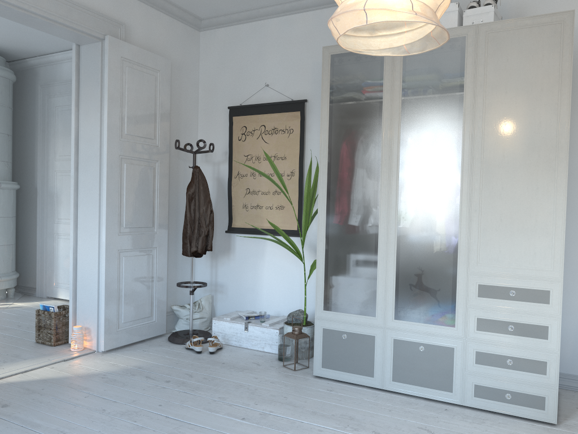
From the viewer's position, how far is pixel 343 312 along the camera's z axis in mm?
6109

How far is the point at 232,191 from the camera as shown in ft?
14.7

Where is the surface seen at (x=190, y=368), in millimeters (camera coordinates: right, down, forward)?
(-681, 980, 3458)

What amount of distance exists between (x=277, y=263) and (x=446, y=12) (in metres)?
2.31

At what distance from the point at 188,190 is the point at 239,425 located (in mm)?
2056

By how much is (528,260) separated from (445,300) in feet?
8.53

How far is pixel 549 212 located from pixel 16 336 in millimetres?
4062

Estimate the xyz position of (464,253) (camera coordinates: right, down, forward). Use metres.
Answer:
(1.00, 0.16, 2.86)

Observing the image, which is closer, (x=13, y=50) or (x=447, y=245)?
(x=447, y=245)

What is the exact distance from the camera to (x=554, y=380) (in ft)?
8.69

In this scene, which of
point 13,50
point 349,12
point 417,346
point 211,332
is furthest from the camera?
point 13,50

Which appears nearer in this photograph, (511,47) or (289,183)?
(511,47)

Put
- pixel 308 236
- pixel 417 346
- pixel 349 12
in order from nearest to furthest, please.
pixel 349 12, pixel 417 346, pixel 308 236

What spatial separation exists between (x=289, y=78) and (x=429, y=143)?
2266 millimetres

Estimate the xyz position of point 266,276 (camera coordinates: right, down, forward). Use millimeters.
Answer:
(-200, 435, 4372)

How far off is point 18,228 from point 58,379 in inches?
145

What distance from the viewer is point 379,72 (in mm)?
6458

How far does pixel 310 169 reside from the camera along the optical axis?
3.66 metres

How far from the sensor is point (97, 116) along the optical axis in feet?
12.2

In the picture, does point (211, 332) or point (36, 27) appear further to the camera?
point (211, 332)

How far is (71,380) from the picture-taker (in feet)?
10.3

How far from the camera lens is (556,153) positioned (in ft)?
8.63

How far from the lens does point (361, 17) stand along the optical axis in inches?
50.9
